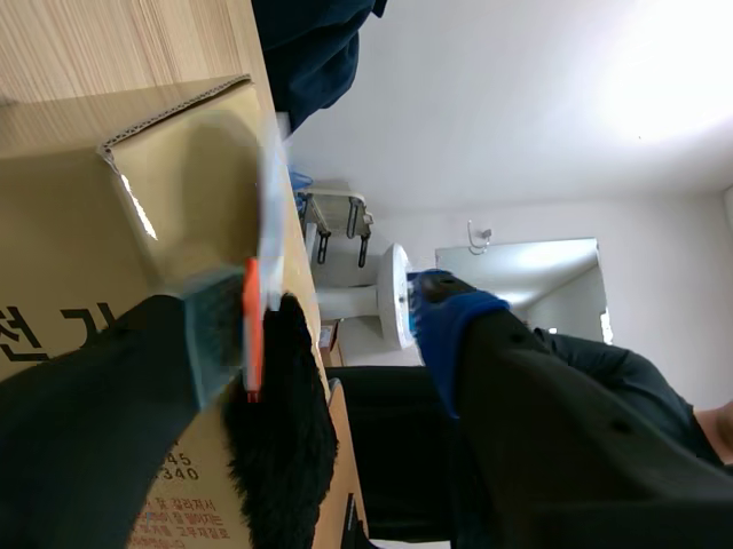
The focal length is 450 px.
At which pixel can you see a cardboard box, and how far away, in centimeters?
(102, 230), 10.7 centimeters

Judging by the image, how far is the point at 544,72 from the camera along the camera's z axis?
1479mm

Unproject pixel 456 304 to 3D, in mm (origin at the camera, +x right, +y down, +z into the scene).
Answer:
(15, 6, 83)

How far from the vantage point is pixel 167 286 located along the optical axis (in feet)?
0.383

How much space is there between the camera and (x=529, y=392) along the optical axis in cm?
6.3

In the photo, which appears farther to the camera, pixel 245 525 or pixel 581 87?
pixel 581 87

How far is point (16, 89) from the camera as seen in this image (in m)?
0.189

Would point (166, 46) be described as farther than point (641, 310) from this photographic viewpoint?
No

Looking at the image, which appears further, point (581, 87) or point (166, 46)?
point (581, 87)

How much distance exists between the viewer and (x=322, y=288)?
266.8cm

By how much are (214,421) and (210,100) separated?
10.3 centimetres

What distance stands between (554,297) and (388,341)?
140.4 cm

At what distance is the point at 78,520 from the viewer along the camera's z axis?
2.16 inches

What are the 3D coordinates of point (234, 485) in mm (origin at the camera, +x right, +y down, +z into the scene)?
(-48, 74, 153)

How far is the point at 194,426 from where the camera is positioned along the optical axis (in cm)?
14.1

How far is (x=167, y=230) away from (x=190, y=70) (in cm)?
27.1

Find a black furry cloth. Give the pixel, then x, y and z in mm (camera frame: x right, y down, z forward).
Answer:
(281, 422), at (-34, 55, 164)

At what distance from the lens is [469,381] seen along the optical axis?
0.079 meters

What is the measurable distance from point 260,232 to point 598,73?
65.62 inches

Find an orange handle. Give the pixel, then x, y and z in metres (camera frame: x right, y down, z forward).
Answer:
(252, 326), at (-0.025, 0.011, 0.092)
